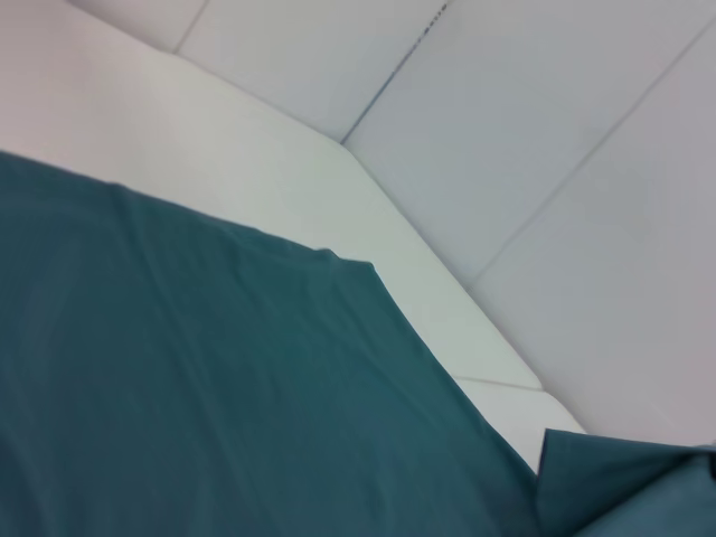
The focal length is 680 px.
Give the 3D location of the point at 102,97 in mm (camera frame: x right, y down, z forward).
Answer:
(-250, -176, 693)

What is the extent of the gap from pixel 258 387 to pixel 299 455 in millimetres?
58

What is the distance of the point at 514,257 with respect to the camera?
3.413ft

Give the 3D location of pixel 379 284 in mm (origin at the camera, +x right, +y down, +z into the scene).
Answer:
(34, 14, 796)

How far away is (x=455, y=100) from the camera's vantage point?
115.3cm

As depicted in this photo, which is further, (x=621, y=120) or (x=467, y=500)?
(x=621, y=120)

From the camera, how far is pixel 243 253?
0.628 metres

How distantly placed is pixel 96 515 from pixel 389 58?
1029 millimetres

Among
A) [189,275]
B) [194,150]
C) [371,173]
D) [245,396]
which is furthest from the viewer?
[371,173]

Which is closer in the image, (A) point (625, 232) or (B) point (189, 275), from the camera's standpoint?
(B) point (189, 275)

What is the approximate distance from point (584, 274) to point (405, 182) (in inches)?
14.11

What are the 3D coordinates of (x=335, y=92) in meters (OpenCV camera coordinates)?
(-0.027, -0.314, 1.187)

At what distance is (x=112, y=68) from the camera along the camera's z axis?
77.3 cm

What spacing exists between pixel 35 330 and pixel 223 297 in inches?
7.11

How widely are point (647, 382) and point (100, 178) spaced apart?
712 millimetres

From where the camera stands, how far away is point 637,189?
0.947 meters

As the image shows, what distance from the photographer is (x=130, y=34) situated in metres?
0.921

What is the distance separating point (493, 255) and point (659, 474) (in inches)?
21.15

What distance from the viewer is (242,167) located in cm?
81.0

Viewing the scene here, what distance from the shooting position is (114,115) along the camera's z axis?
677mm

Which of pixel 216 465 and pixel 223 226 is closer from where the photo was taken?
pixel 216 465

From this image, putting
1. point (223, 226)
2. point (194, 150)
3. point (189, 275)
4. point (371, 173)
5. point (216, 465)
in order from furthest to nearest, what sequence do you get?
point (371, 173), point (194, 150), point (223, 226), point (189, 275), point (216, 465)

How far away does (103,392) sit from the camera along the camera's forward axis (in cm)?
37.6
